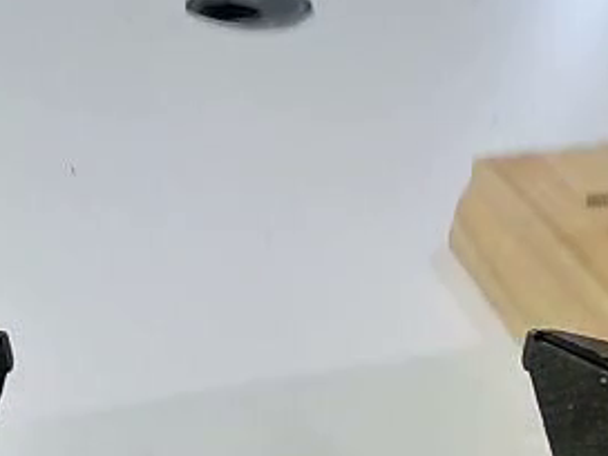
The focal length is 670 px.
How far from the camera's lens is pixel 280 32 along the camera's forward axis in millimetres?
314

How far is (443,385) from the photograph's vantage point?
15.6 centimetres

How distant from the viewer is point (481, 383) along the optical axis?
0.157 meters

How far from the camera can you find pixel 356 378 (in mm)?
156

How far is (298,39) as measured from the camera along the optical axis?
311 mm

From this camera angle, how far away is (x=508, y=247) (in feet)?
0.593

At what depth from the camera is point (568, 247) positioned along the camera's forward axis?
0.567 feet

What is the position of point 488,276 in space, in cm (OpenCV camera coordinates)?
(4.9, 1.3, 18.3)

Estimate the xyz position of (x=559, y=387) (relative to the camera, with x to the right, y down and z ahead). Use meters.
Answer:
(0.034, 0.021, 0.089)

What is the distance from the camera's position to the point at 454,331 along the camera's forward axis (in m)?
0.170

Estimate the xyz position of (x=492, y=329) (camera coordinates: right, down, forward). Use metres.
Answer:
(0.048, 0.026, 0.172)

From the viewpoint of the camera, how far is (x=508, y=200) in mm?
190
